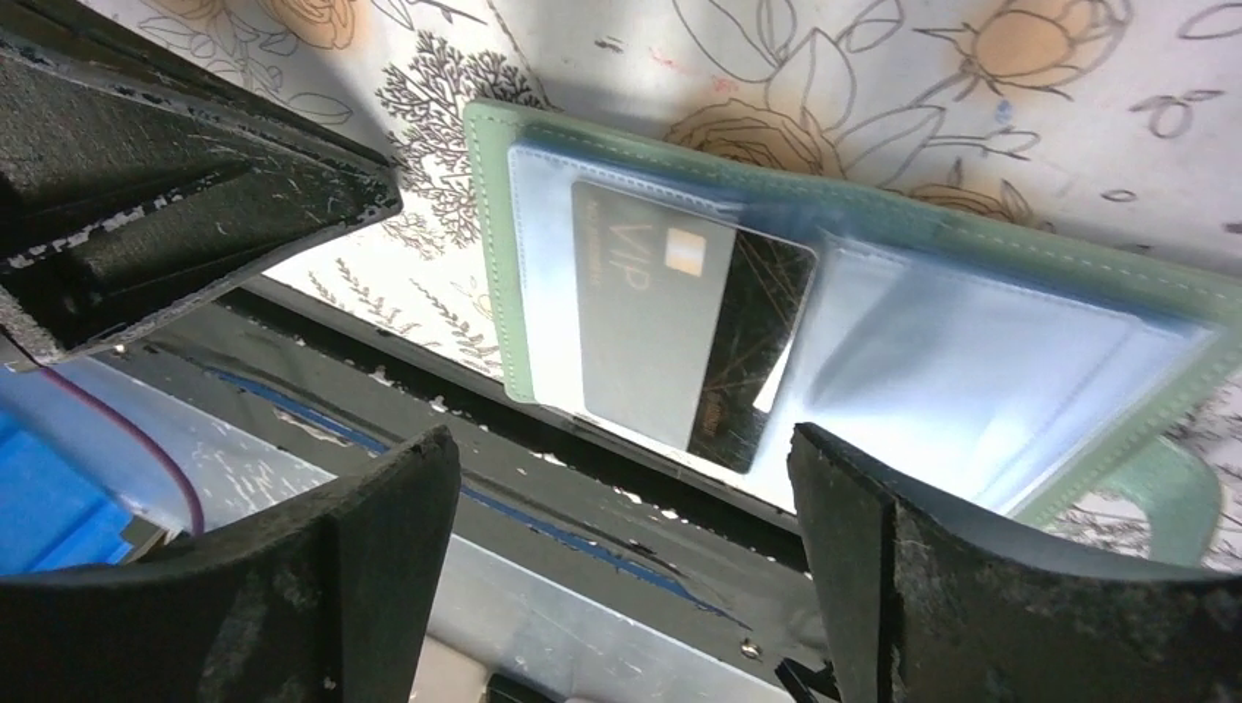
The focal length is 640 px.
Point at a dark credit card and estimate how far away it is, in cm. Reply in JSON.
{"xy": [692, 284], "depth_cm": 14.4}
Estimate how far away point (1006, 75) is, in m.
0.100
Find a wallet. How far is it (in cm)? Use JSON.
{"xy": [735, 300], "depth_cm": 14.2}
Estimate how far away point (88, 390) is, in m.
0.418
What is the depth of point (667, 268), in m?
0.144
